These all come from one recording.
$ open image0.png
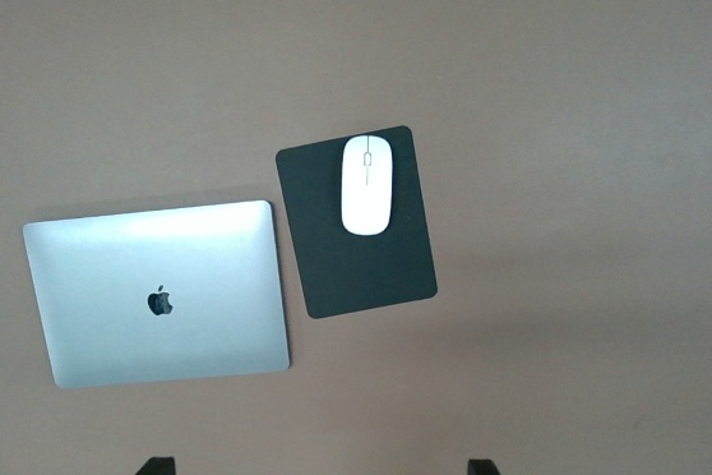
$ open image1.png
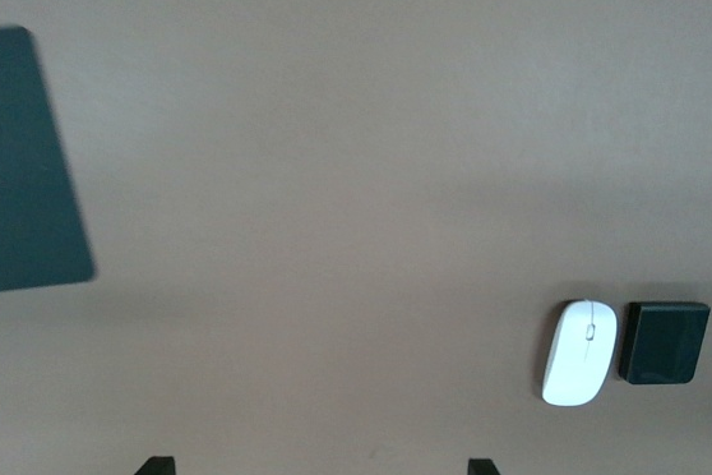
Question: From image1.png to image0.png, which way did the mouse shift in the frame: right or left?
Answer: left

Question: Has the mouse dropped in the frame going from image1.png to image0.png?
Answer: no

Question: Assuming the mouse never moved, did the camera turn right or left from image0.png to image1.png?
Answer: left

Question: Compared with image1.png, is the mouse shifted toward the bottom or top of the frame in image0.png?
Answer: top

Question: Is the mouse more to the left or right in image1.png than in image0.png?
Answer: right

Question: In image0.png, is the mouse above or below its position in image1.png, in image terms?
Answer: above

